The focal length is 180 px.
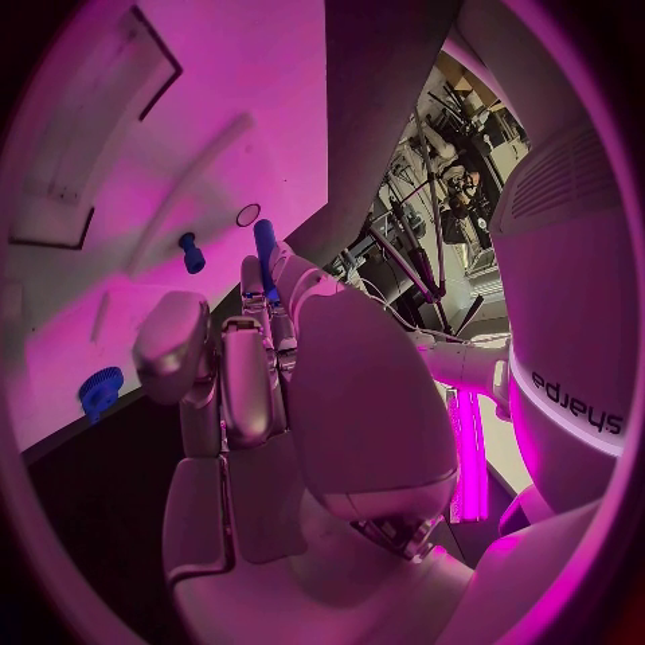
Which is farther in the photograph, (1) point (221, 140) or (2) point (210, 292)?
(2) point (210, 292)

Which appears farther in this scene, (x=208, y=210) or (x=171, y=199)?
(x=208, y=210)

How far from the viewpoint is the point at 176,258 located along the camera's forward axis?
0.107 m

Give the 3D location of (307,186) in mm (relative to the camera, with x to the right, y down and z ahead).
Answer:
(-11, -111, 166)

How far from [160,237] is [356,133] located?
0.596 feet

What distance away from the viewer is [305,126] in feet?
0.327

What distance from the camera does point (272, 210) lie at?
15.7cm

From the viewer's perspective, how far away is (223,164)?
8.0 cm

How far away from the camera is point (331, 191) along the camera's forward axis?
21.3 centimetres

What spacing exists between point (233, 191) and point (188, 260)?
0.047m

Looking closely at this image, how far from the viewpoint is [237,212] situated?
0.401ft

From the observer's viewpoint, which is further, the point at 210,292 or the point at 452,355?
the point at 452,355

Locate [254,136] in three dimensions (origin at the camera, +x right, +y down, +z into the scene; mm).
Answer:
(-37, -87, 81)

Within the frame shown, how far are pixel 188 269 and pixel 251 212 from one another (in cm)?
6.6

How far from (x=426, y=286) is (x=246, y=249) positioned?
64.9cm

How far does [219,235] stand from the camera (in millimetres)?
128

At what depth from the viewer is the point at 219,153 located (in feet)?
0.239
